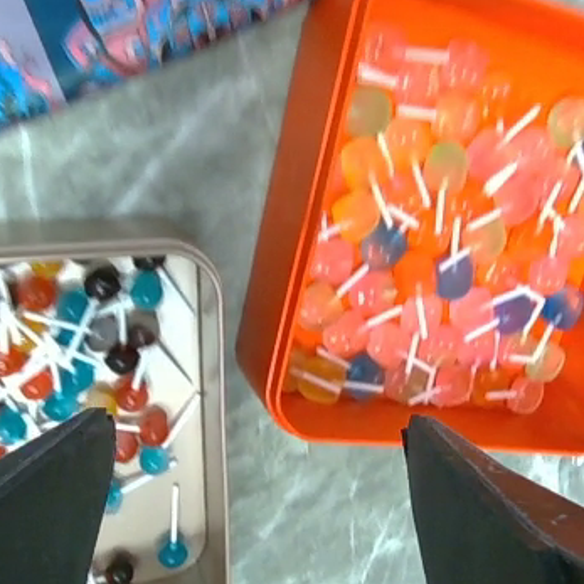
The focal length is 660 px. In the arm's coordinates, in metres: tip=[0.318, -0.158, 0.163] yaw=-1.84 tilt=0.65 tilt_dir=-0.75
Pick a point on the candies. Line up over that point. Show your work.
Candies: at (440, 278)
Going straight down, the gripper lands at: (162, 290)
Offset right in the image ≈ 0.133 m
Offset up in the image ≈ -0.003 m
Image right, in the arm's axes = (cos(yaw), sin(yaw)) = (cos(-1.84), sin(-1.84)) = (-0.266, -0.964)
Image up, in the arm's axes = (-sin(yaw), cos(yaw)) = (0.964, -0.266)
Move = offset right × image right + offset up × image up = 0.133 × (-0.266, -0.964) + (-0.003) × (0.964, -0.266) = (-0.038, -0.127) m
Goal = tip + move = (0.318, -0.158) + (-0.038, -0.127) = (0.280, -0.285) m
Distance to move = √((-0.038)² + (-0.127)²) = 0.133 m
Lined up already (within 0.02 m)? 0.133 ≥ 0.02, so no
